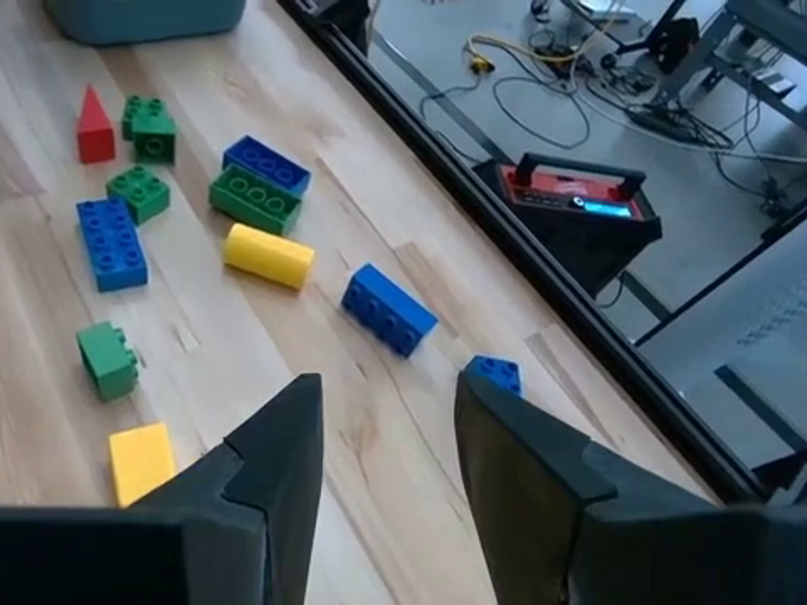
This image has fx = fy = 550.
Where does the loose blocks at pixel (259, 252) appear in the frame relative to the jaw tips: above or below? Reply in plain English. In the frame, the loose blocks at pixel (259, 252) is above the jaw tips.
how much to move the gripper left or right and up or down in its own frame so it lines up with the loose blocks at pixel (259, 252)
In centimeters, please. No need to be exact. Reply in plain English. To center the loose blocks at pixel (259, 252) on the tool axis, the gripper moves 6 centimeters left and 4 centimeters down.
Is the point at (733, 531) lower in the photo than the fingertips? Yes.
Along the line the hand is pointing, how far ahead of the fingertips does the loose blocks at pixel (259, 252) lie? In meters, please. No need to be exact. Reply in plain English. The approach depth from the fingertips to the loose blocks at pixel (259, 252) is about 0.27 meters.
